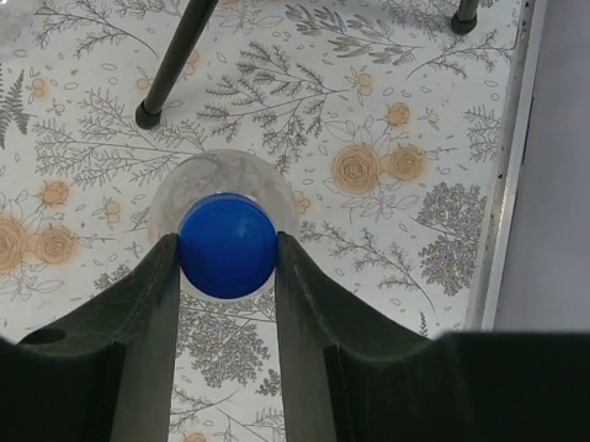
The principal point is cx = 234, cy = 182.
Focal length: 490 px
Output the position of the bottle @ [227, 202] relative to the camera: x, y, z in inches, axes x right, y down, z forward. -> [-0.1, 0.2, 5.4]
